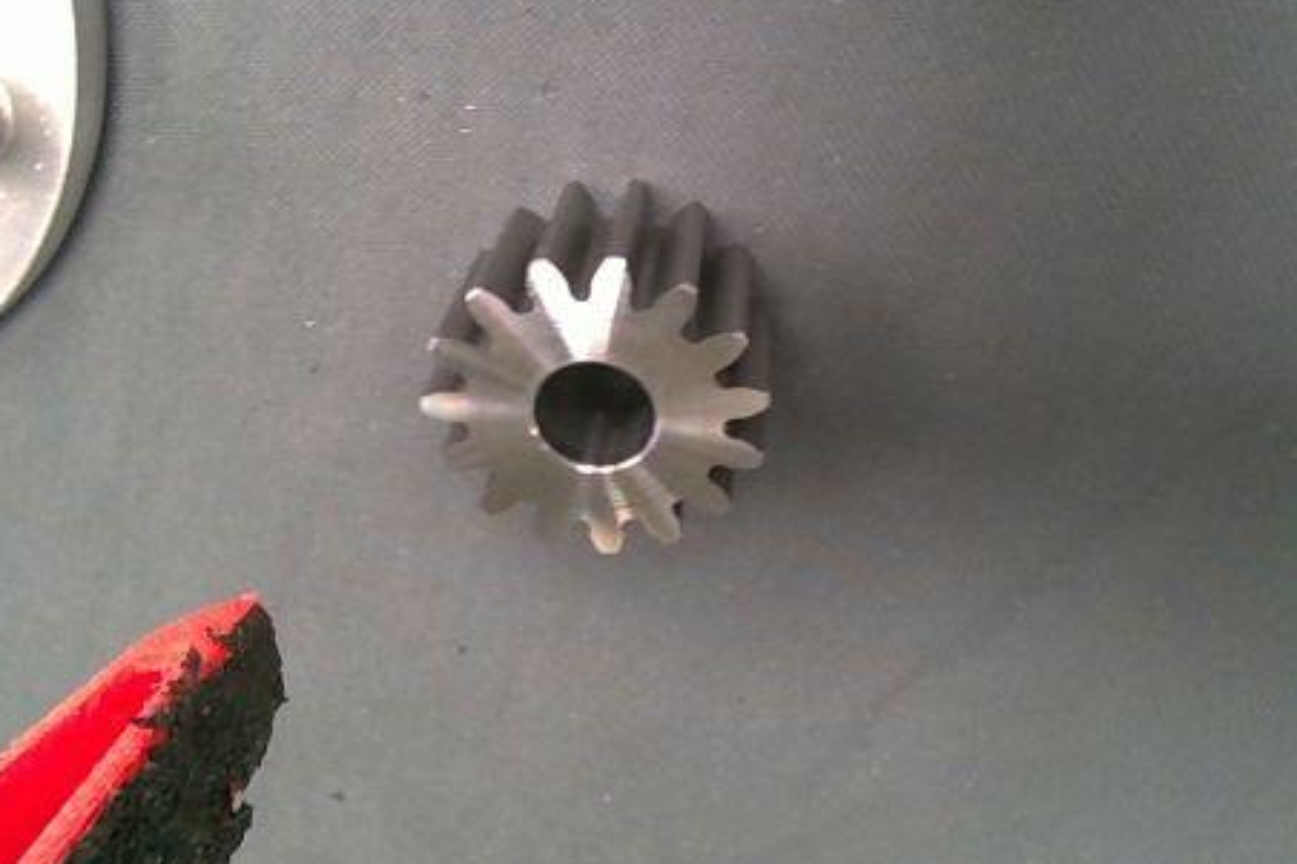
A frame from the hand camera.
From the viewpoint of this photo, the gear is 6 inches away.
